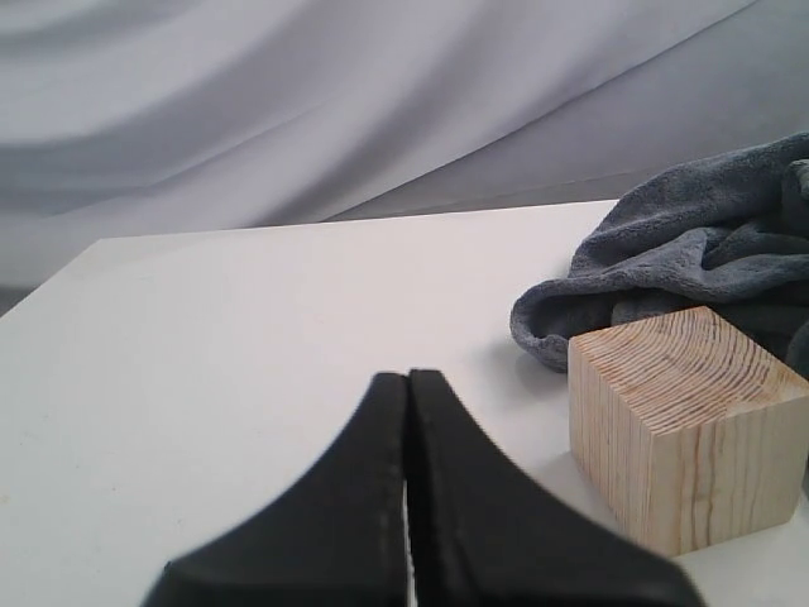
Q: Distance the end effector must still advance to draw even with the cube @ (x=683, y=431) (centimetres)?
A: 10.9 cm.
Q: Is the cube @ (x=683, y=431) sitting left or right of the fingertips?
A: Right.
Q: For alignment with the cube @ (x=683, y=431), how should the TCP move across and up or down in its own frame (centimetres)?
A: Right 10.9 cm, down 7.3 cm.
